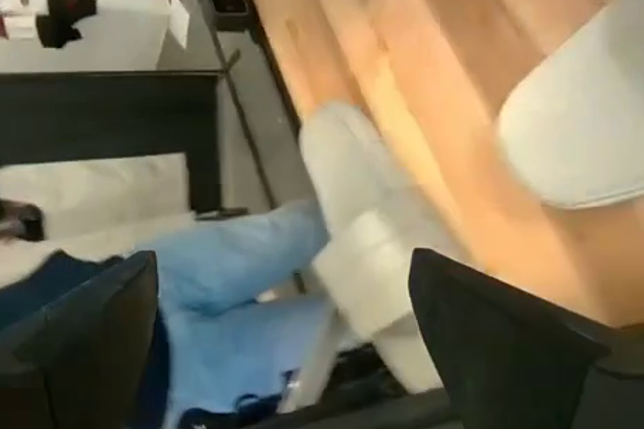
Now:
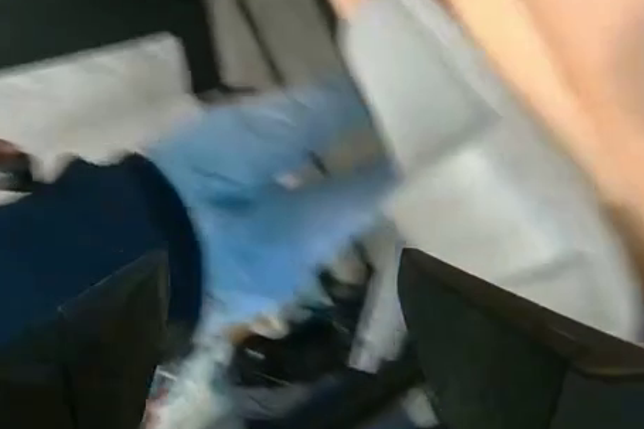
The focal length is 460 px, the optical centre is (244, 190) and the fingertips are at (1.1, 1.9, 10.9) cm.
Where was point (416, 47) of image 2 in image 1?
[346, 145]
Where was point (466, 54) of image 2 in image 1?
[381, 155]
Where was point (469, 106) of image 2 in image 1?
[378, 189]
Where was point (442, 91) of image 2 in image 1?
[360, 176]
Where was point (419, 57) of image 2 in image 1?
[347, 152]
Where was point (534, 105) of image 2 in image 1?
[427, 195]
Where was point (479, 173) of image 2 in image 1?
[379, 233]
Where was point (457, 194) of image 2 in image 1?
[364, 251]
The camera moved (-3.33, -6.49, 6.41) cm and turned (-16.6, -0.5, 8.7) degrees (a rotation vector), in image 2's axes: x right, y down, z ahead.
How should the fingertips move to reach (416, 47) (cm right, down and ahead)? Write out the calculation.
Match in image 1: (346, 145)
Lens distortion: small
Without the rotation = (346, 145) rotated by (16.6, 0.5, -8.7) degrees = (339, -14)
Shift in x = 339 - 416 = -77 px
Pixels from centre = 339 - 244 = 95 px
Depth = (focal length * move right - pixels from centre * move ahead) / shift = (460 * (-3.33) - 95 * 6.41) / (-77) = (-1531.8 - 608.95) / (-77) = -2140.75 / (-77) = 27.8 cm
Right of the camera = (x - centre x) * depth / focal length = (416 - 244) * 27.8 / 460 = 10.4 cm
Down from the camera = (y - centre y) * depth / focal length = (47 - 190) * 27.8 / 460 = -8.6 cm
Offset = (right, down, depth) - fingertips = (10.4, -8.6, 27.8) - (1.1, 1.9, 10.9) = (9.3, -10.5, 16.9) cm
Between the fingers? no
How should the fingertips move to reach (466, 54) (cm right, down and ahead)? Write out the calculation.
Match in image 1: (381, 155)
Lens distortion: small
Without the rotation = (381, 155) rotated by (16.6, 0.5, -8.7) degrees = (378, -9)
Shift in x = 378 - 466 = -88 px
Pixels from centre = 378 - 244 = 134 px
Depth = (focal length * move right - pixels from centre * move ahead) / shift = (460 * (-3.33) - 134 * 6.41) / (-88) = (-1531.8 - 858.94) / (-88) = -2390.74 / (-88) = 27.2 cm
Right of the camera: about 13.3 cm
Down from the camera: about -8.1 cm
Offset = (right, down, depth) - fingertips = (13.3, -8.1, 27.2) - (1.1, 1.9, 10.9) = (12.2, -10.0, 16.3) cm
Between the fingers? no
